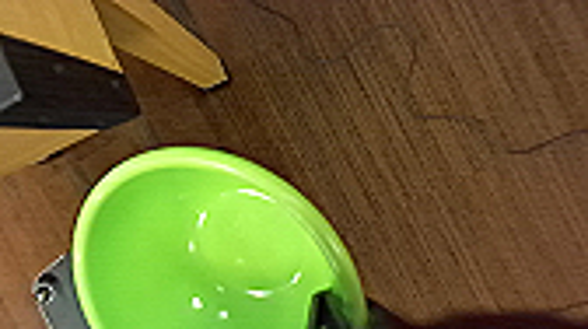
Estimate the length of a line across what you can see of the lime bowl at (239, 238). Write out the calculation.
Real size ≈ 13.3 cm
Edges: (75, 238), (341, 238)
Size in the image = 341 − 75 = 266 px
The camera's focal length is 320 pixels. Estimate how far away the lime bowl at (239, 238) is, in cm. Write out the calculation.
Distance = focal length × real size / size in the image = 320 × 13.3 / 266 = 16.0 cm
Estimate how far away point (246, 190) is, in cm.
16.5
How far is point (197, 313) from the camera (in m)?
0.174
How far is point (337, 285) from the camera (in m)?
0.157
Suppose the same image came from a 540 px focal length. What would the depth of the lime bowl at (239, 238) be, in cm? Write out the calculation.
Distance = focal length × real size / size in the image = 540 × 13.3 / 266 = 27.0 cm
